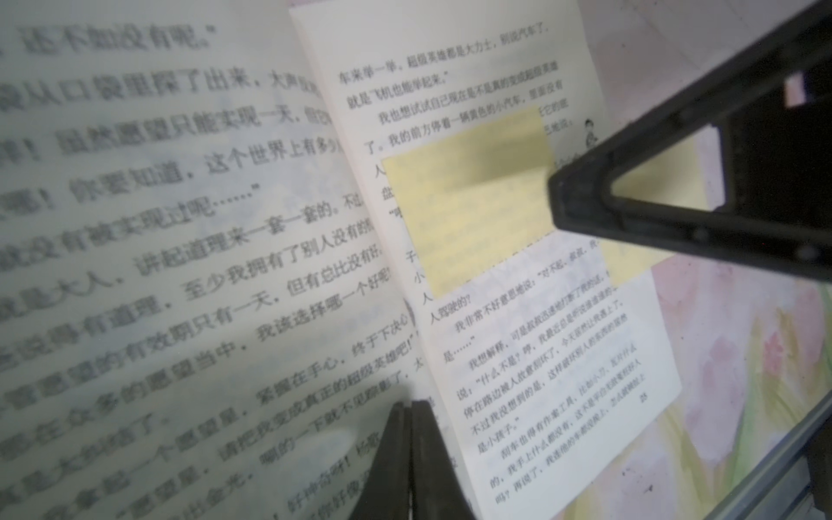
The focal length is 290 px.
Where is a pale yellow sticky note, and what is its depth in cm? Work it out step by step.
Position in the image: (469, 183)
Edges: (458, 133), (504, 259)
Span in the image = sqrt((504 - 458)**2 + (259 - 133)**2) = 134 px
Physical span ~ 4.9 cm
Depth = focal length * physical span / span in the image = 290 * 4.9 / 134 = 10.6 cm
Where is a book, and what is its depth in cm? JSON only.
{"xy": [223, 315], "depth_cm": 7.4}
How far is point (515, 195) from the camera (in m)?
0.12
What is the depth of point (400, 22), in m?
0.10
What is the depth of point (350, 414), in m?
0.09
